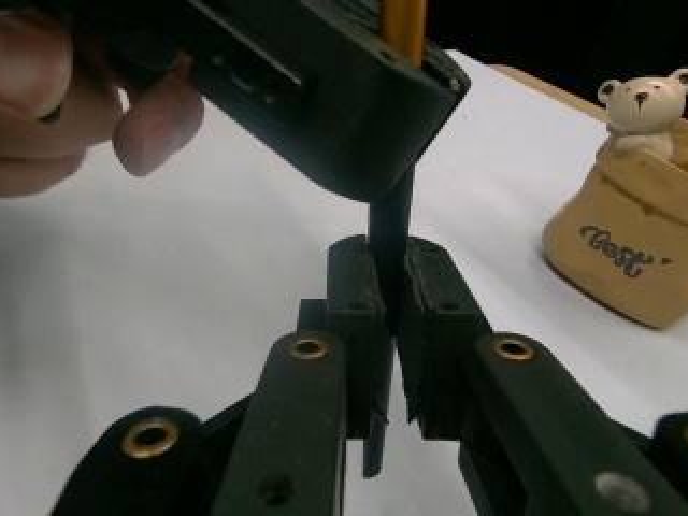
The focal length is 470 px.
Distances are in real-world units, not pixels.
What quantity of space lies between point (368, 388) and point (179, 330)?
0.453ft

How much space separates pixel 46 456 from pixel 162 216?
0.135m

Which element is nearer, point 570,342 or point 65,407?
point 65,407

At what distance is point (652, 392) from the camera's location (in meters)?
0.196

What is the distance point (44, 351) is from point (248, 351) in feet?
0.255

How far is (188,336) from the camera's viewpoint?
0.192 metres

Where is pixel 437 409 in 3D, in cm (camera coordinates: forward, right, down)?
(8.0, 1.6, 2.6)

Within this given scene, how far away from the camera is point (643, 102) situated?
0.621 ft

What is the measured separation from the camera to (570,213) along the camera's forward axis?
233 mm

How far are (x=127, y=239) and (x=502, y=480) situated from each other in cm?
21.8

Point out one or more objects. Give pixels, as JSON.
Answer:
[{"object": "dark handle", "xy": [388, 231]}]

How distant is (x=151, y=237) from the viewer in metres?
0.238

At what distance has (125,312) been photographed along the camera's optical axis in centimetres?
19.8

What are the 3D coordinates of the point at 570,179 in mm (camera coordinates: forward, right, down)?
(341, 166, -57)

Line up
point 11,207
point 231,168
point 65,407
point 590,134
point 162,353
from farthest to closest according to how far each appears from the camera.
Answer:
point 590,134 > point 231,168 > point 11,207 > point 162,353 > point 65,407

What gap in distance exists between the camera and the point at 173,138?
0.124 meters

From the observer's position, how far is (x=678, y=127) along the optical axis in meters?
0.228

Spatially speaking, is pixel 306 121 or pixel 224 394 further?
pixel 224 394
